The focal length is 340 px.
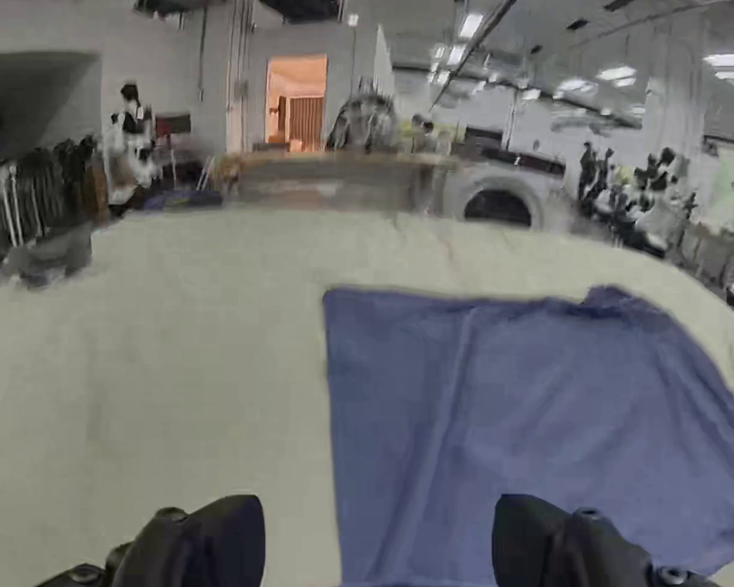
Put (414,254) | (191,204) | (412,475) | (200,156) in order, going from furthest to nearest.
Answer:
1. (200,156)
2. (191,204)
3. (414,254)
4. (412,475)

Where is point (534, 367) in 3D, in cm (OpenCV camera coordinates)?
(20.3, 8.4, 37.5)

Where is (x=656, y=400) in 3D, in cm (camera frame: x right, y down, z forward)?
(38.6, 12.6, 33.0)

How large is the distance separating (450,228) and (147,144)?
12.268 ft

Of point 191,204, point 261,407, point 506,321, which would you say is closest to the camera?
point 261,407

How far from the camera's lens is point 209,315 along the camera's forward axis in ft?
1.374

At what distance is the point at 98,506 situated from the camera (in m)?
0.175

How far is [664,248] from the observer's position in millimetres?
3282

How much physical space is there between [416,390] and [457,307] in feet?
0.641

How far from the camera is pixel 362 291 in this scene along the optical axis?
0.506 m

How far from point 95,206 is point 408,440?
5.136 metres

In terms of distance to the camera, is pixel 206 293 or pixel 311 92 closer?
pixel 206 293

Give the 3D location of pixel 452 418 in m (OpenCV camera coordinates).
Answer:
(0.079, 0.114, 0.295)

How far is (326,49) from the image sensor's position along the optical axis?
5283mm

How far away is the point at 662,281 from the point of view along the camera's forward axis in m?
0.788

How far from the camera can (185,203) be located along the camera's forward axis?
36.81 inches

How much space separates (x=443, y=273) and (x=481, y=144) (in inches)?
45.08

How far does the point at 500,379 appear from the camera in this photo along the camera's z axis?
0.351 m

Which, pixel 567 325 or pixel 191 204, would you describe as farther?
pixel 191 204

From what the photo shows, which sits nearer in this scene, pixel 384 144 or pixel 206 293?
pixel 206 293

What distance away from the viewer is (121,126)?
2.722 metres

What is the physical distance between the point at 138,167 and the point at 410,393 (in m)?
3.969

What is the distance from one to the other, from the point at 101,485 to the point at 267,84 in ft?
23.020
